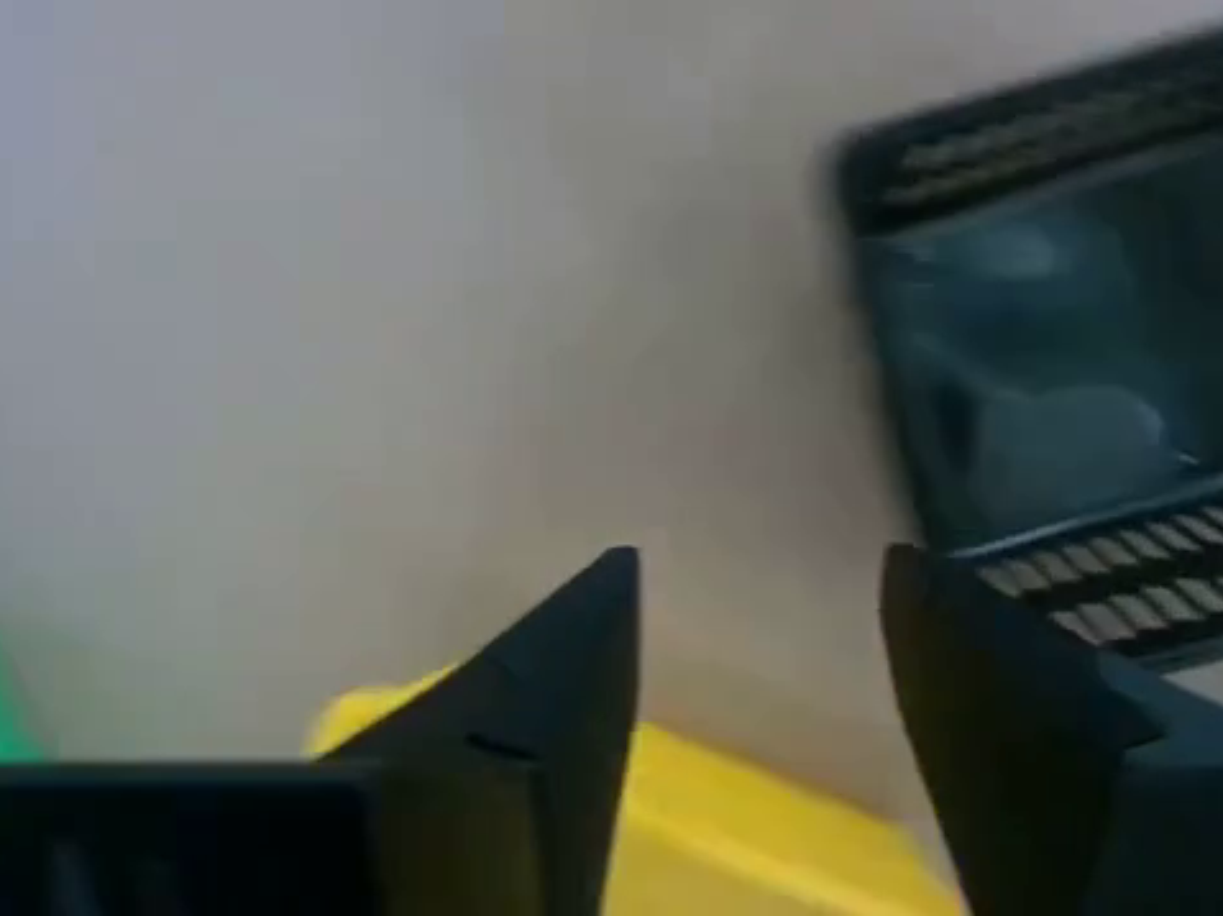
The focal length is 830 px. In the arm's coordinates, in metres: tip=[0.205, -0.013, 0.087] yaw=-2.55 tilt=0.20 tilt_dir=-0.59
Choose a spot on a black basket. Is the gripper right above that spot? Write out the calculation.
Black basket: pixel (1188, 241)
Where the gripper would land: (778, 464)
Gap right in the picture ≈ 0.095 m
Gap up in the picture ≈ 0.053 m
Picture right, in the arm's axes = (cos(yaw), sin(yaw)) = (cos(-2.55), sin(-2.55)) = (-0.830, -0.558)
Picture up, in the arm's axes = (-sin(yaw), cos(yaw)) = (0.558, -0.830)
Move = gap right × picture right + gap up × picture up = 0.095 × (-0.830, -0.558) + 0.053 × (0.558, -0.830) = (-0.049, -0.097) m
Target = tip + move = (0.205, -0.013) + (-0.049, -0.097) = (0.156, -0.110) m
Distance to move = √((-0.049)² + (-0.097)²) = 0.109 m
Lined up (within 0.02 m)? 0.109 ≥ 0.02, so no
